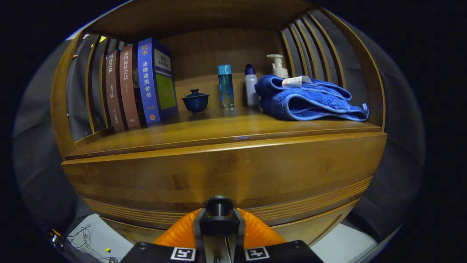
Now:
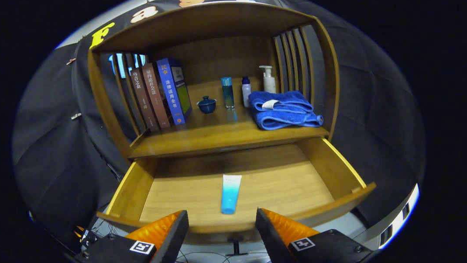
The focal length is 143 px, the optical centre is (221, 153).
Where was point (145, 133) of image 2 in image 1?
[105, 131]
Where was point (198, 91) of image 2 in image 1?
[188, 87]
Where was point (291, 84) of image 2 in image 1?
hidden
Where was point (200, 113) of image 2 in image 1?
[185, 112]
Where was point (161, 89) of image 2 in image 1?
[136, 74]
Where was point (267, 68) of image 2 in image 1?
[277, 57]
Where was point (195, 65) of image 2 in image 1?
[188, 57]
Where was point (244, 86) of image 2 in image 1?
[248, 77]
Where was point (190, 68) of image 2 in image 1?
[181, 61]
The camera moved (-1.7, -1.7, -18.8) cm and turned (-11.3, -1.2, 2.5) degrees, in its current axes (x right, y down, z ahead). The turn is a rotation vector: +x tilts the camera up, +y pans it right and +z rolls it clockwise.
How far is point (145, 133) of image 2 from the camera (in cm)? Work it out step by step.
In image 1: (105, 131)
Lens distortion: too large to triangulate
Estimated depth ≈ 42.7 cm
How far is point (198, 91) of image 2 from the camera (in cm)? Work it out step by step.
In image 1: (188, 87)
Lens distortion: too large to triangulate
Estimated depth ≈ 54.8 cm
